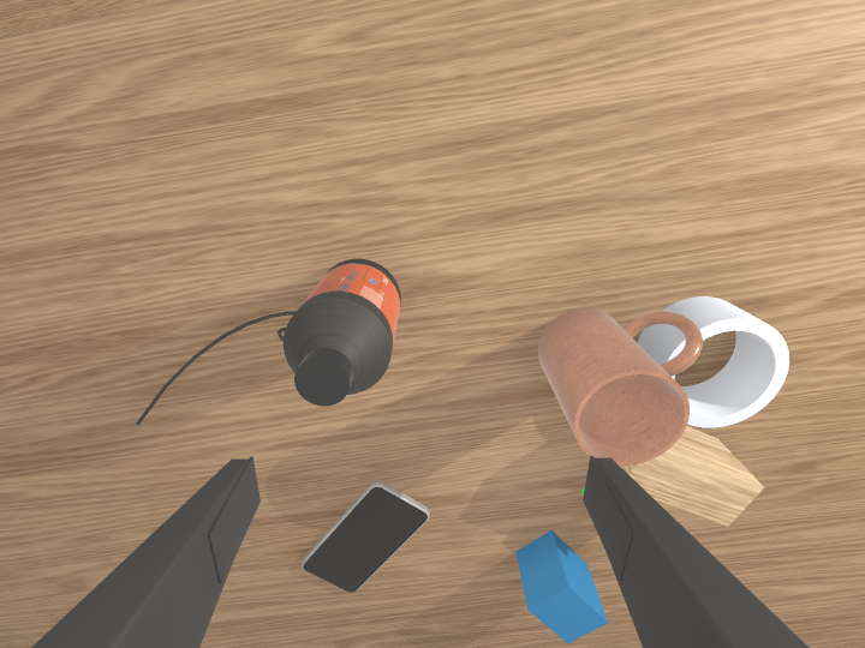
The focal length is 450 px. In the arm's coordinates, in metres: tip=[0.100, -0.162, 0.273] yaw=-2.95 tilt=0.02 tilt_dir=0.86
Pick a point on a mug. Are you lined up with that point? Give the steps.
Mug: at (624, 405)
Spot straight below the gripper: (429, 260)
Offset right in the picture ≈ 0.154 m
Offset up in the picture ≈ -0.102 m
Picture right, in the arm's axes = (cos(yaw), sin(yaw)) = (cos(-2.95), sin(-2.95)) = (-0.982, -0.190)
Picture up, in the arm's axes = (-sin(yaw), cos(yaw)) = (0.190, -0.982)
Move = offset right * picture right + offset up * picture up = 0.154 * (-0.982, -0.190) + (-0.102) * (0.190, -0.982) = (-0.171, 0.071) m
Goal = tip + move = (0.100, -0.162) + (-0.171, 0.071) = (-0.071, -0.091) m
Distance to move = sqrt((-0.171)^2 + 0.071^2) = 0.185 m
Lined up (within 0.02 m)? 0.185 >= 0.02, so no
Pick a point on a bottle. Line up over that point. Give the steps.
Bottle: at (344, 333)
Spot straight below the gripper: (429, 260)
Offset right in the picture ≈ -0.049 m
Offset up in the picture ≈ -0.015 m
Picture right, in the arm's axes = (cos(yaw), sin(yaw)) = (cos(-2.95), sin(-2.95)) = (-0.982, -0.190)
Picture up, in the arm's axes = (-sin(yaw), cos(yaw)) = (0.190, -0.982)
Move = offset right * picture right + offset up * picture up = -0.049 * (-0.982, -0.190) + (-0.015) * (0.190, -0.982) = (0.045, 0.024) m
Goal = tip + move = (0.100, -0.162) + (0.045, 0.024) = (0.145, -0.138) m
Distance to move = sqrt(0.045^2 + 0.024^2) = 0.051 m
Lined up to begin with (within 0.02 m)? 0.051 >= 0.02, so no
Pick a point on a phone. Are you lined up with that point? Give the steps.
Phone: at (365, 537)
Spot straight below the gripper: (429, 260)
Offset right in the picture ≈ -0.064 m
Offset up in the picture ≈ -0.292 m
Picture right, in the arm's axes = (cos(yaw), sin(yaw)) = (cos(-2.95), sin(-2.95)) = (-0.982, -0.190)
Picture up, in the arm's axes = (-sin(yaw), cos(yaw)) = (0.190, -0.982)
Move = offset right * picture right + offset up * picture up = -0.064 * (-0.982, -0.190) + (-0.292) * (0.190, -0.982) = (0.007, 0.299) m
Goal = tip + move = (0.100, -0.162) + (0.007, 0.299) = (0.107, 0.137) m
Distance to move = sqrt(0.007^2 + 0.299^2) = 0.299 m
Lined up (within 0.02 m)? 0.299 >= 0.02, so no
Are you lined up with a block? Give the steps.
Block: at (698, 478)
Spot straight below the gripper: (429, 260)
Offset right in the picture ≈ 0.218 m
Offset up in the picture ≈ -0.162 m
Picture right, in the arm's axes = (cos(yaw), sin(yaw)) = (cos(-2.95), sin(-2.95)) = (-0.982, -0.190)
Picture up, in the arm's axes = (-sin(yaw), cos(yaw)) = (0.190, -0.982)
Move = offset right * picture right + offset up * picture up = 0.218 * (-0.982, -0.190) + (-0.162) * (0.190, -0.982) = (-0.245, 0.118) m
Goal = tip + move = (0.100, -0.162) + (-0.245, 0.118) = (-0.145, -0.044) m
Distance to move = sqrt((-0.245)^2 + 0.118^2) = 0.272 m
Lined up (within 0.02 m)? 0.272 >= 0.02, so no
